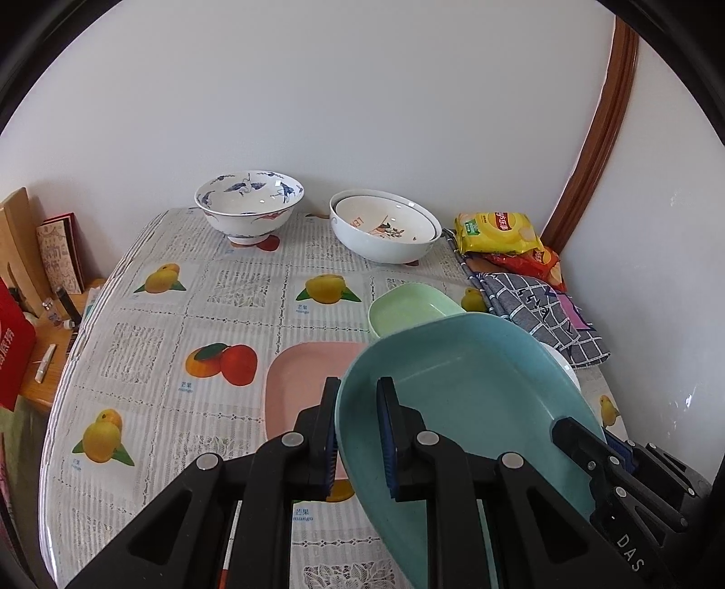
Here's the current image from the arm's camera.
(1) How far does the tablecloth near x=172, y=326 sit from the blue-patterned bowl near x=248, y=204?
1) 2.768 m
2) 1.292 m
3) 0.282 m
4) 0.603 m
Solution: 3
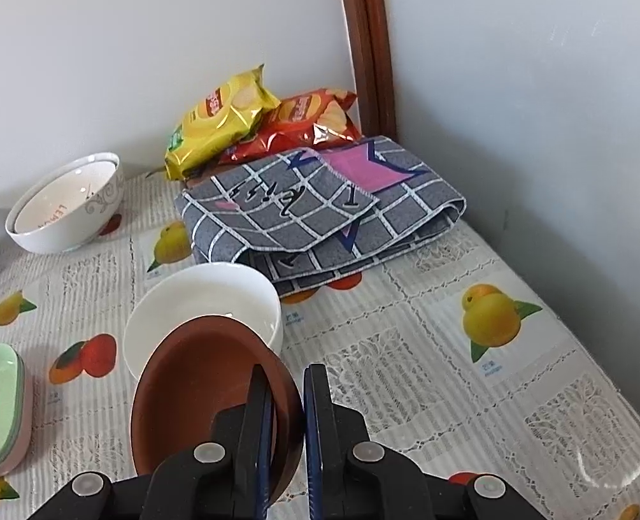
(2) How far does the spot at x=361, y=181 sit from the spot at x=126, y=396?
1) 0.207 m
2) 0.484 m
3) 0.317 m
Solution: 3
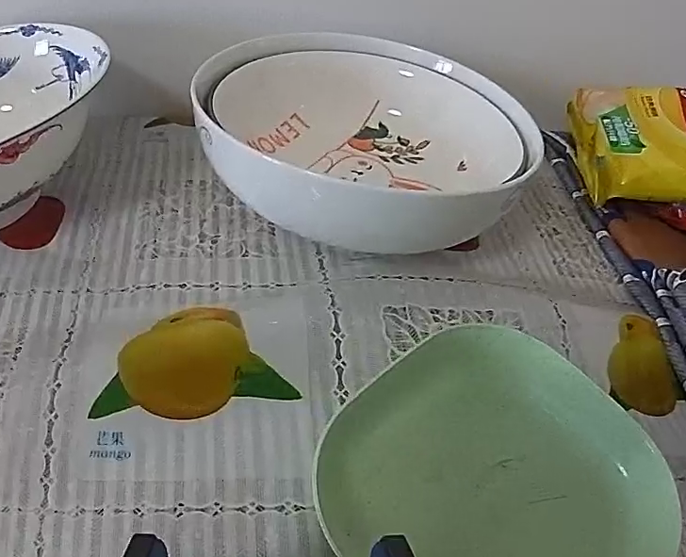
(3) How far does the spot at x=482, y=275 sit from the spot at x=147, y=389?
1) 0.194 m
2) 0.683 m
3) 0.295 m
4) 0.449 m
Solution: 1
